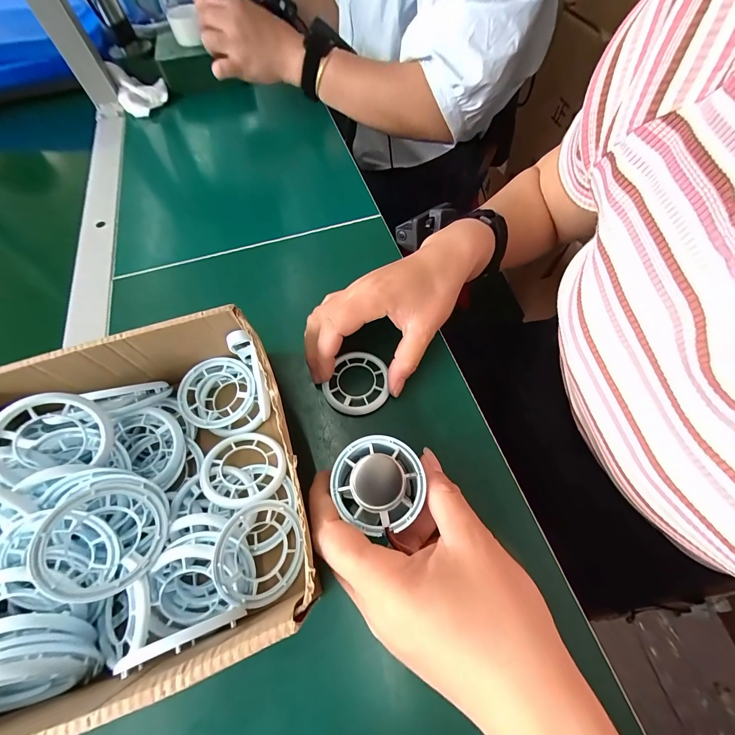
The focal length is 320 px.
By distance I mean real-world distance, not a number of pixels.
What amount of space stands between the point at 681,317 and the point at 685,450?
0.236 ft

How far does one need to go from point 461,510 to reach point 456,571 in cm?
3.2

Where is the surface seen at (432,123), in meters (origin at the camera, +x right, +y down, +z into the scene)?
(0.099, -0.367, 0.489)

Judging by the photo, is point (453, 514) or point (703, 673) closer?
point (453, 514)

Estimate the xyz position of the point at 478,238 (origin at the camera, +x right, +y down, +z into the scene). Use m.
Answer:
(0.096, -0.111, 0.278)

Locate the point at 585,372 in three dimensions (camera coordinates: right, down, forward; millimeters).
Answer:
(155, 4, 231)

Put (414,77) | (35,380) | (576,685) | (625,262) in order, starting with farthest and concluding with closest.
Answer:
(414,77), (35,380), (625,262), (576,685)

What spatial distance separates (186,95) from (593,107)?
24.32 inches

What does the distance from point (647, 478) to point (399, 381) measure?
16.9 centimetres

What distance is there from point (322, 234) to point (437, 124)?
292mm

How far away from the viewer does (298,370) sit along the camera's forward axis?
11.33 inches

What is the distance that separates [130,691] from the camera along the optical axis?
0.136 meters

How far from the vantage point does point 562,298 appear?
0.264 meters

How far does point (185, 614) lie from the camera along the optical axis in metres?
0.193

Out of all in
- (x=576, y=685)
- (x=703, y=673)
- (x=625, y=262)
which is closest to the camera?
(x=576, y=685)

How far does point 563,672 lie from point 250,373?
246mm

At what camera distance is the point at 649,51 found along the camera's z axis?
0.179m

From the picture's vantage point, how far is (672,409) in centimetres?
18.0

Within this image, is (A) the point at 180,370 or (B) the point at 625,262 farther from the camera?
(A) the point at 180,370

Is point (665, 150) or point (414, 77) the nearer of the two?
point (665, 150)

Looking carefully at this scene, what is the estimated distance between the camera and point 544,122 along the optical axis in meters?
0.780

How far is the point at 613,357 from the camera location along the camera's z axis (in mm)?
213

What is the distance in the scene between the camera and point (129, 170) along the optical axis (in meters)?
0.556
